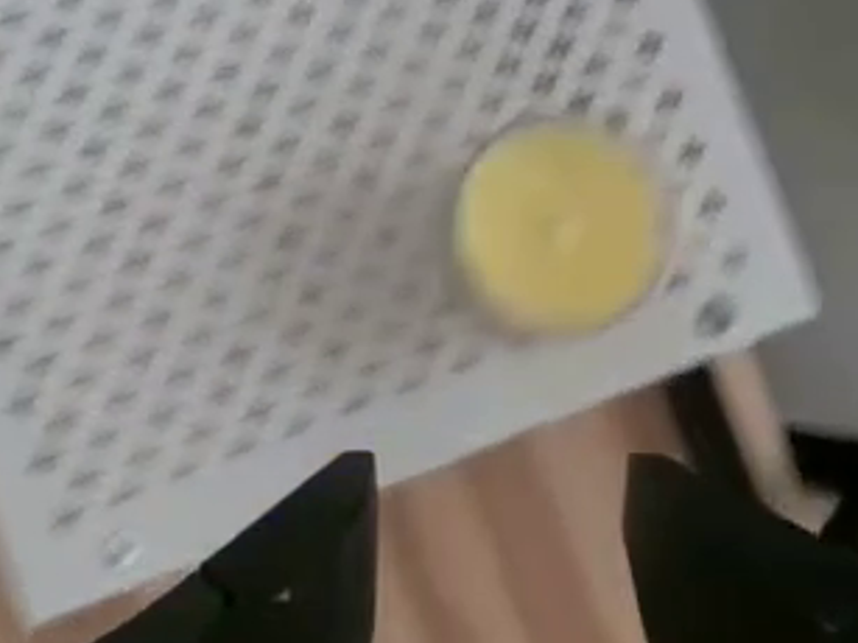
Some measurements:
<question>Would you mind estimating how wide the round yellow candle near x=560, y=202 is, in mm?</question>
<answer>Looks like 46 millimeters.</answer>
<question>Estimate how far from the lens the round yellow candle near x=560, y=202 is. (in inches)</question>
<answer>8.1 inches.</answer>
